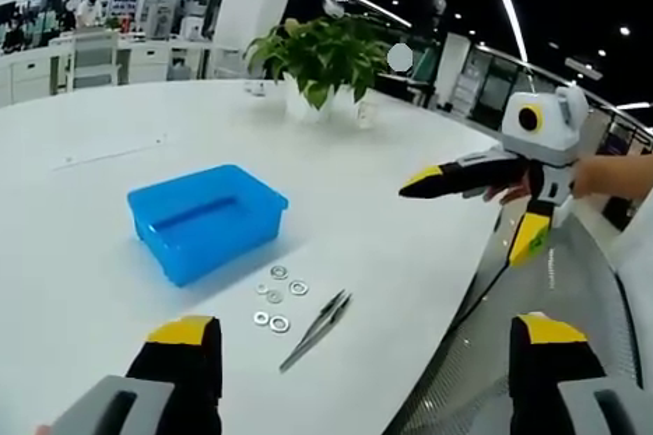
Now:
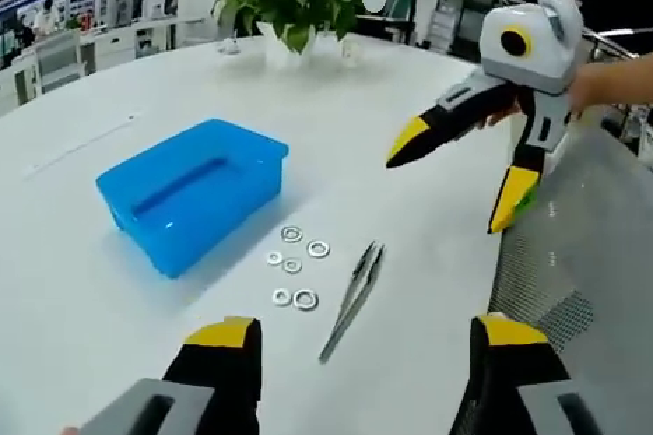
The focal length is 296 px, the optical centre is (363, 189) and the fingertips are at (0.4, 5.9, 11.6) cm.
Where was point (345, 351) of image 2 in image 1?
[303, 369]
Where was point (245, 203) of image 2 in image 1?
[246, 239]
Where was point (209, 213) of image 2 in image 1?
[217, 243]
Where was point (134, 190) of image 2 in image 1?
[158, 210]
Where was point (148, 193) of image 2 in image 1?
[169, 214]
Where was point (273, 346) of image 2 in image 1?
[247, 353]
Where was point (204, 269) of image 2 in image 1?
[206, 285]
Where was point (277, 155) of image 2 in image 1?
[279, 207]
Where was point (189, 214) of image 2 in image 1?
[200, 238]
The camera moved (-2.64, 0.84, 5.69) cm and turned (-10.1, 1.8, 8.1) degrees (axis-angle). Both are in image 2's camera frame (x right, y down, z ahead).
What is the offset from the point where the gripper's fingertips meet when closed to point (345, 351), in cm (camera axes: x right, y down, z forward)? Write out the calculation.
In image 1: (303, 369)
Lens distortion: too large to triangulate
Depth by eye ≈ 17.6 cm
Right of the camera ≈ -1.2 cm
Down from the camera ≈ 10.8 cm
From the fingertips = (right, down, depth) − fingertips = (-1.2, 10.8, 17.6) − (0.4, 5.9, 11.6) = (-1.6, 4.9, 6.0) cm
Would the fingertips close on that exact spot? no
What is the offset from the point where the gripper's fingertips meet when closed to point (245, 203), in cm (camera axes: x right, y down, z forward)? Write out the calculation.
In image 1: (246, 239)
Lens distortion: small
Corrected for the turn = (246, 239) rotated by (10.1, -1.8, -8.1) degrees = (242, 203)
Parallax in x = 242 − 245 = -3 px, too small to triangulate
Depth by eye ≈ 25.0 cm
Right of the camera ≈ -10.5 cm
Down from the camera ≈ 1.2 cm
From the fingertips = (right, down, depth) − fingertips = (-10.5, 1.2, 25.0) − (0.4, 5.9, 11.6) = (-10.9, -4.7, 13.4) cm
Would the fingertips close on that exact spot? no
